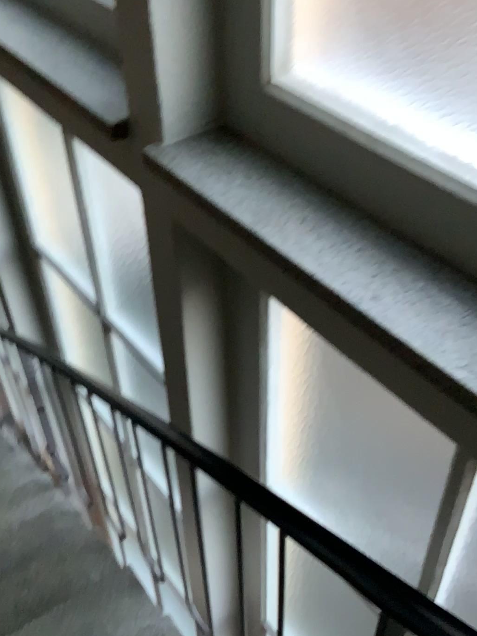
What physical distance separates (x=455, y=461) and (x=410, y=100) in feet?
2.13

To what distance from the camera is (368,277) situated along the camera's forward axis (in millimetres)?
1190

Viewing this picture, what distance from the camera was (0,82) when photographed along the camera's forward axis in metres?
2.84

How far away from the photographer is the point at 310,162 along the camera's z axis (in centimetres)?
142

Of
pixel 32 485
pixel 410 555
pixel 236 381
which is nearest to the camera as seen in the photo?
pixel 410 555

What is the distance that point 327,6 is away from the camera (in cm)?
129

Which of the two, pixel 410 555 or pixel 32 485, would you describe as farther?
pixel 32 485

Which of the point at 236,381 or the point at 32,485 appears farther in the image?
the point at 32,485

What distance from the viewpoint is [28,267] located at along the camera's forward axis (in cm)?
343

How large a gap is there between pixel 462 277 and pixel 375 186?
0.75 feet

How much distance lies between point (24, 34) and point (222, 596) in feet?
6.66

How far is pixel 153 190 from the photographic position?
1724 mm

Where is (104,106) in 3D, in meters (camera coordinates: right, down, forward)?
(-0.31, -0.49, 1.73)

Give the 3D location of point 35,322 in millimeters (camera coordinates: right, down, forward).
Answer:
(-994, 22, 3616)

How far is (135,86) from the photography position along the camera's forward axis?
1.58 metres

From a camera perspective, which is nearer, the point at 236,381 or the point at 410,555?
the point at 410,555

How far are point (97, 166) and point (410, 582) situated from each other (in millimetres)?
1622

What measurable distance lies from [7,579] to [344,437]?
1569 mm

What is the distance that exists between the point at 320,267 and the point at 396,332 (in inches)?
7.2

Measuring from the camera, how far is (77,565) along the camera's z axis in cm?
264

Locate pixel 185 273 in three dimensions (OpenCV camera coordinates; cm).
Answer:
(-13, -11, 179)

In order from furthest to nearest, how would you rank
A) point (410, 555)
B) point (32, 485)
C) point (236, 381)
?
point (32, 485) → point (236, 381) → point (410, 555)

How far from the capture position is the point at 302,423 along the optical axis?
6.79ft
